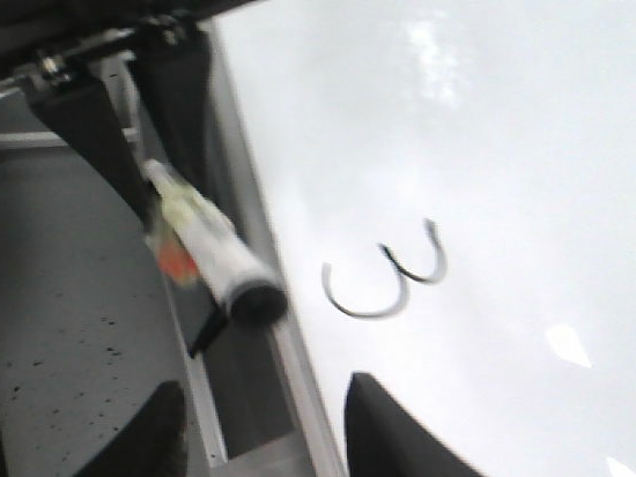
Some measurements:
Does the end effector have to travel left to line up with the marker at [214, 255]?
yes
Please estimate how far the marker at [214, 255] lies ahead of the gripper tips along its pointing axis. Report lengths in cm.
4.0 centimetres along the approach axis.
In the robot's wrist image, does the tool tip move up or down to aim at the marker at [214, 255]?
Move the hand up.
